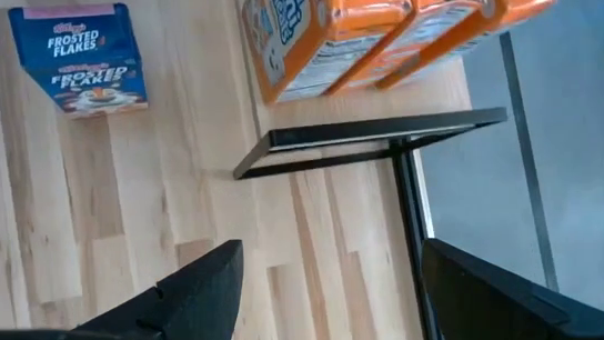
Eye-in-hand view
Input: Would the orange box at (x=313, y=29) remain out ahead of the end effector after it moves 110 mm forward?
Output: no
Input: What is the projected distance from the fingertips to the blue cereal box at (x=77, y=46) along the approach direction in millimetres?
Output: approx. 166 mm
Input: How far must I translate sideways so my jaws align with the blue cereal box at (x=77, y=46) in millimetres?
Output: 164 mm left
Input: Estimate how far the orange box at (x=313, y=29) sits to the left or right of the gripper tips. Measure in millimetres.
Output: 5 mm left
